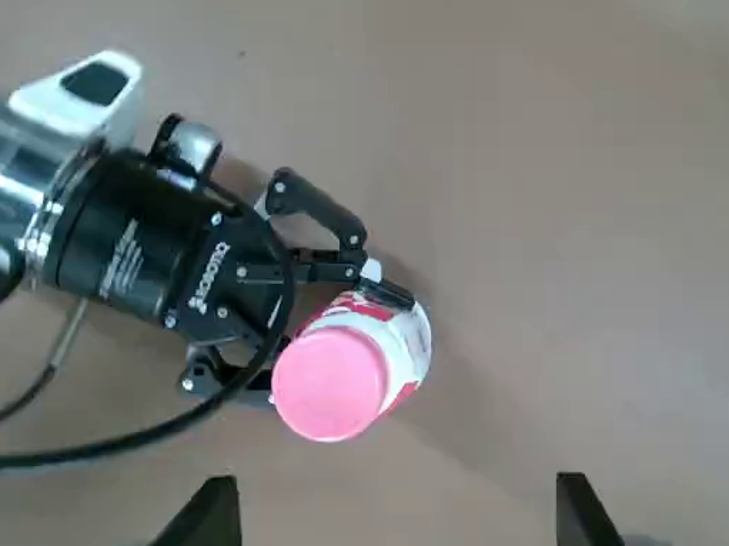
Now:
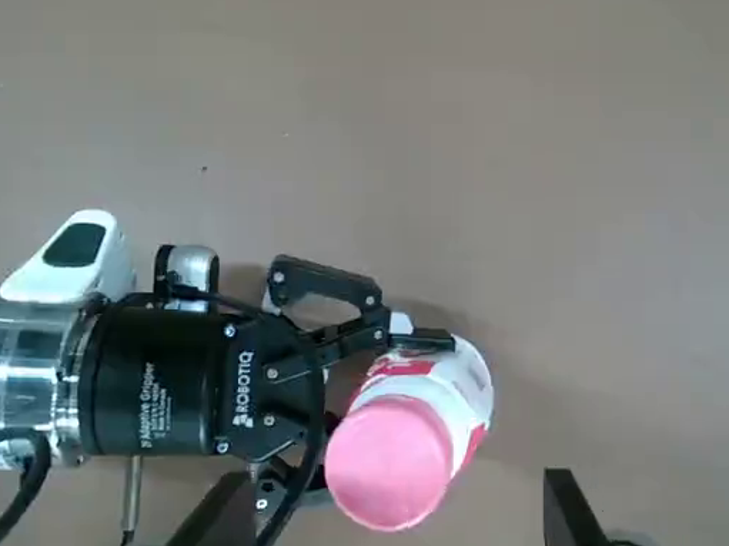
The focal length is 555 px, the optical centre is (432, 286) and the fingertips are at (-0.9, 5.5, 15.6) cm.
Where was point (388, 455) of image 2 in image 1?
[333, 377]
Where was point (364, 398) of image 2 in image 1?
[325, 322]
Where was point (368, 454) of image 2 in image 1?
[316, 370]
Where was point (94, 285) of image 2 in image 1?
[101, 129]
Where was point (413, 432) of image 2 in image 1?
[360, 365]
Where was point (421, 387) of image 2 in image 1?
[377, 330]
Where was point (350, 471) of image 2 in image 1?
[295, 379]
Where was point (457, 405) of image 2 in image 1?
[402, 357]
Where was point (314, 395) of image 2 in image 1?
[268, 305]
